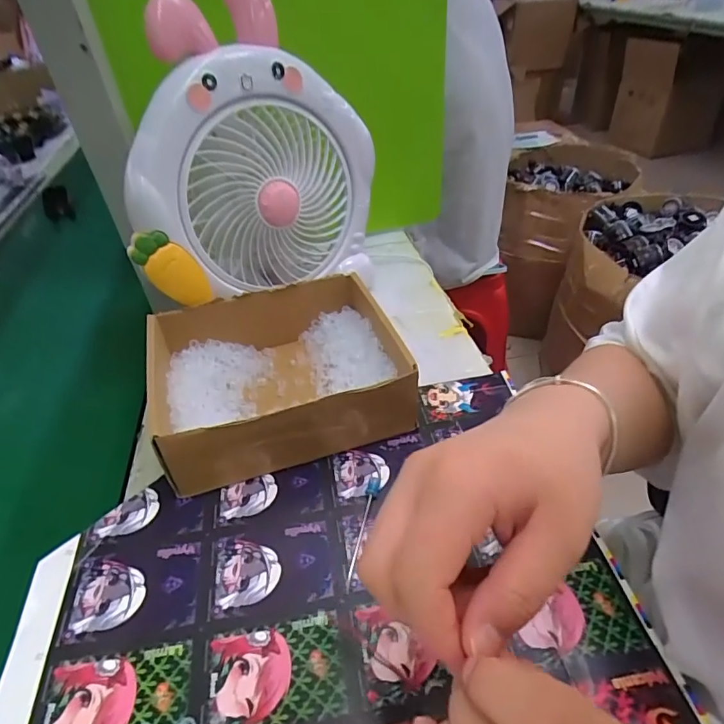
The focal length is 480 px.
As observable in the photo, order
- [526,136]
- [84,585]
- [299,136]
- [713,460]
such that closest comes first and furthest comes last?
[713,460] < [84,585] < [299,136] < [526,136]

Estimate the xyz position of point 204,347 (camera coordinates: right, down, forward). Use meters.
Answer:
(-0.157, -0.014, 0.479)

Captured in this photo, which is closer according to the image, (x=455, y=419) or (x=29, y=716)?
(x=29, y=716)

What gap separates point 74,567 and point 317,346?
27.7cm

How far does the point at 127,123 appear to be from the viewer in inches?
17.64

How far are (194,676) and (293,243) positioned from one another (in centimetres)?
38.9

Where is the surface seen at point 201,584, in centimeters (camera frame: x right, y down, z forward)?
(-11.1, 15.3, 33.2)

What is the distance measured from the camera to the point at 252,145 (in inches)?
17.93

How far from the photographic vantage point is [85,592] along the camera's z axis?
0.325 meters

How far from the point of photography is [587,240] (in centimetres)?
116.5

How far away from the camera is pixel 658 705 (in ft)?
0.873

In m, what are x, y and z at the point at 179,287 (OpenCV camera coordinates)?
(-0.175, -0.071, 0.460)

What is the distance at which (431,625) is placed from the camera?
175 millimetres

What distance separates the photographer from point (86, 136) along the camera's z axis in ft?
1.427

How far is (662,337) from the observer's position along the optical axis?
31.8 centimetres

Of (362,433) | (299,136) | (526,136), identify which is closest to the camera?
(362,433)

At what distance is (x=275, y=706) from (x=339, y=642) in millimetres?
48

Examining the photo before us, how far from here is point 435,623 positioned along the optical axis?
174 millimetres

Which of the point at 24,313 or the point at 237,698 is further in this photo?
the point at 24,313

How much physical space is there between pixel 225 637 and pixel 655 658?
26.1cm

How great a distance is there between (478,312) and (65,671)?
3.319 ft

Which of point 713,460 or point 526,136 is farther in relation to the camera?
point 526,136

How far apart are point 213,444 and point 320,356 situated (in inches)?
6.62
